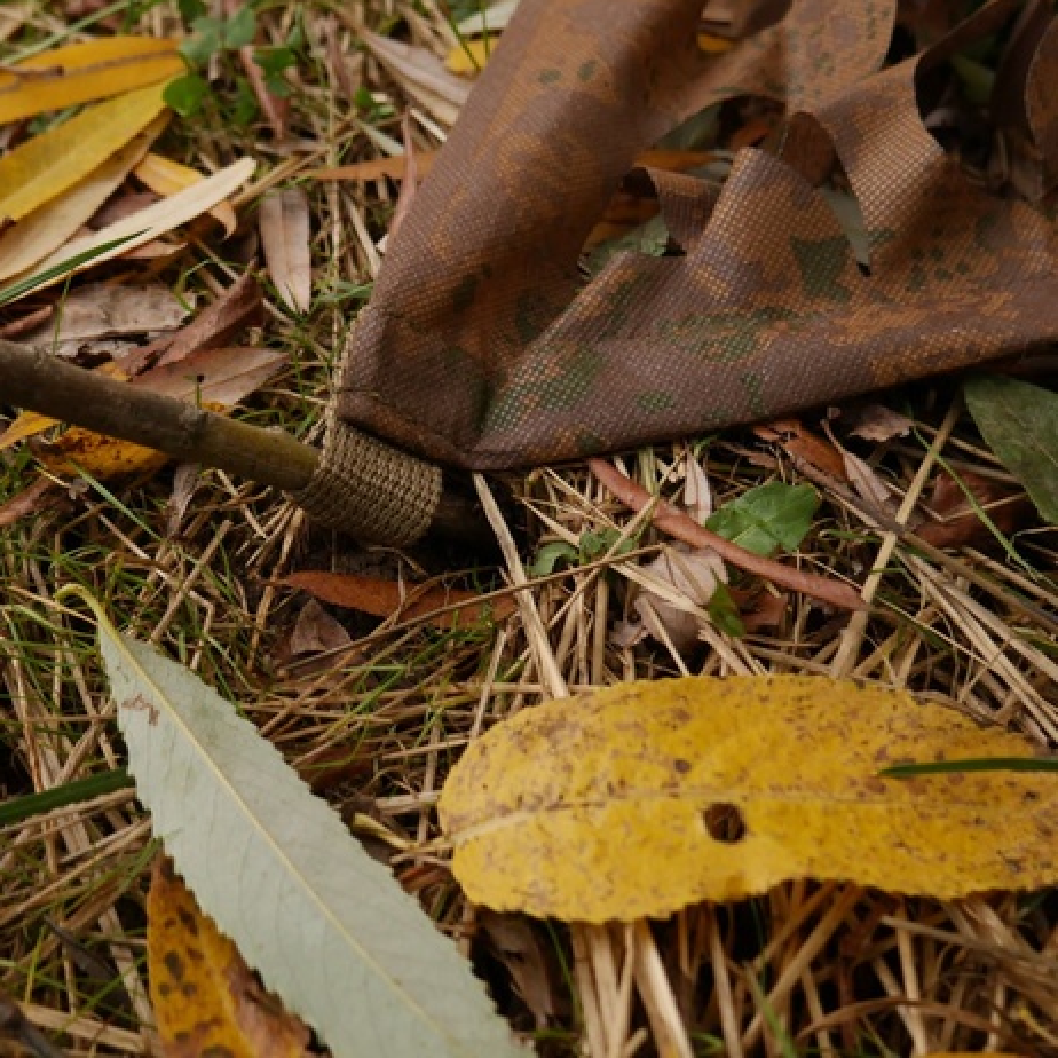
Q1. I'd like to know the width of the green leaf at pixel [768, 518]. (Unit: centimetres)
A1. 1.0 cm.

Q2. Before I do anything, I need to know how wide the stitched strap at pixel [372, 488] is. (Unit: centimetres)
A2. 1.9 cm.

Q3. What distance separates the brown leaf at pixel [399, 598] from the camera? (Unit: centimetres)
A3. 34.2 cm.

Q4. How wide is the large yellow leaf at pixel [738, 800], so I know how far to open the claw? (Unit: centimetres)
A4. 3.1 cm.

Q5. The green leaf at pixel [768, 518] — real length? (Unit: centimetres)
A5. 1.8 cm.

